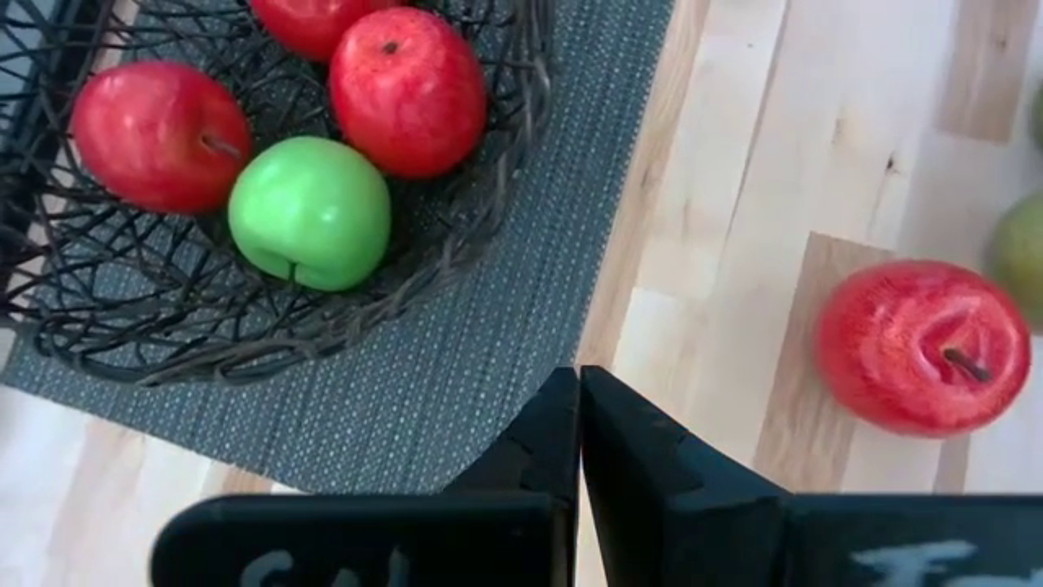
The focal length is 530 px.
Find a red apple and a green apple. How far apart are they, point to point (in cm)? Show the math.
Red apple: pixel (924, 353), depth ≈ 22.0 cm
Green apple: pixel (310, 204), depth ≈ 24.7 cm
Gap in the image plane ≈ 27.7 cm
Depth gap = 24.7 - 22.0 = 2.7 cm
Distance = √(gap in the image plane² + depth gap²) = √(27.7² + 2.7²) = 27.8 cm
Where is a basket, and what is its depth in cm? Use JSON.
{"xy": [127, 304], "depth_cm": 28.1}
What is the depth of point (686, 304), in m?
0.30
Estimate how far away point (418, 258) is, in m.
0.32
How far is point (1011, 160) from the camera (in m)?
0.29
